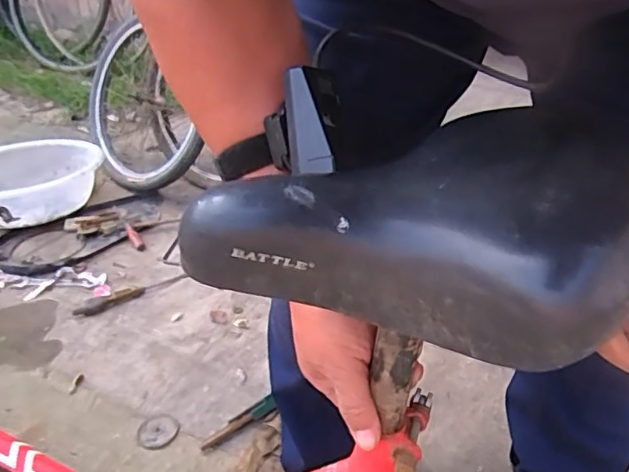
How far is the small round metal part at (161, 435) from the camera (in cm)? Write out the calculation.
Opposite edges: (136, 432), (179, 432)
Actual span ≈ 6.6 cm
Apparent span = 179 − 136 = 43 px
Focal length ≈ 540 px
Depth = focal length × actual span / apparent span = 540 × 6.6 / 43 = 82.9 cm
